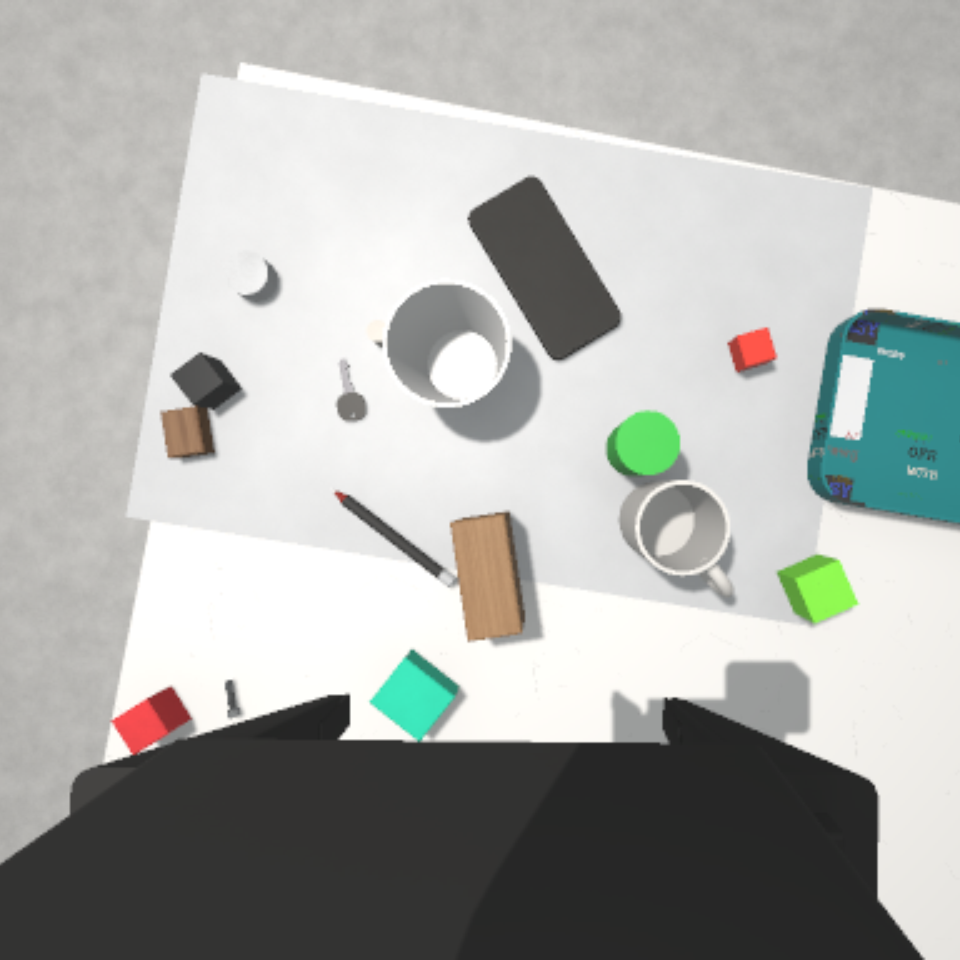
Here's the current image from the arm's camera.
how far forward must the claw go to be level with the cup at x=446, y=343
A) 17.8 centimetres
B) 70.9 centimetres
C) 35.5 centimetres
C
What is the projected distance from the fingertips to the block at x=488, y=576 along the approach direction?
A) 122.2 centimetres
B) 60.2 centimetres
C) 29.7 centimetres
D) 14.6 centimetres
C
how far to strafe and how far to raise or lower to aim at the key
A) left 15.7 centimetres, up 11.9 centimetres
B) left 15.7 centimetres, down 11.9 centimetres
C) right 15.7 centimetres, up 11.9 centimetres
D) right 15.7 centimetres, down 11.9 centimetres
A
